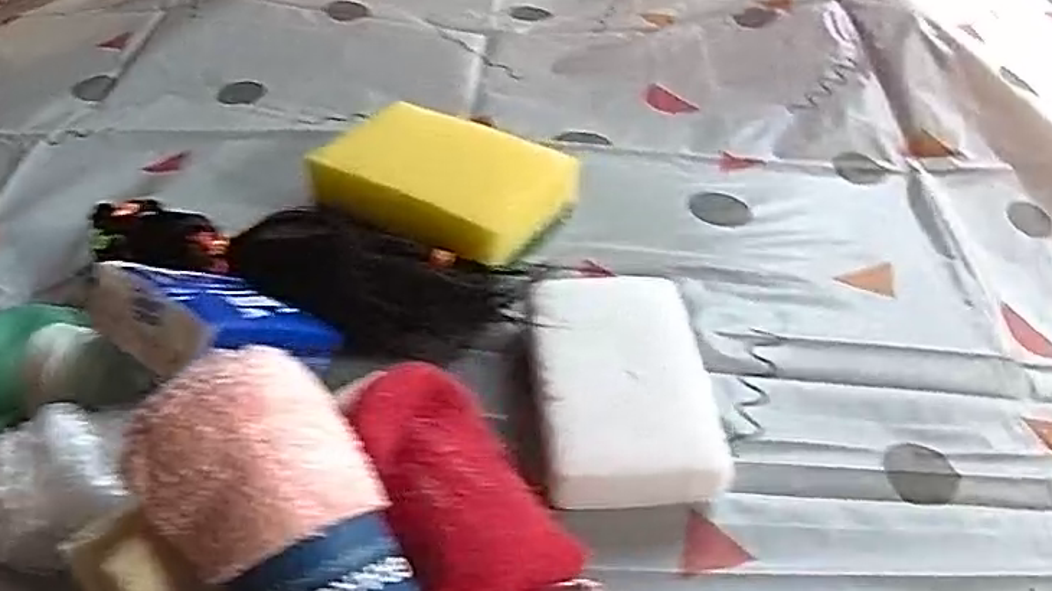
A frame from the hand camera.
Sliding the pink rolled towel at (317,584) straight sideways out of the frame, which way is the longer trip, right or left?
right

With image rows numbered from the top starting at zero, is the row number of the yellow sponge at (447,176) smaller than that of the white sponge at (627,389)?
yes

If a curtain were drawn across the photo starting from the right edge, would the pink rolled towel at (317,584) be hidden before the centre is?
no

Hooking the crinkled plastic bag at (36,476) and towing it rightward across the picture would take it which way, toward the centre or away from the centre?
toward the centre

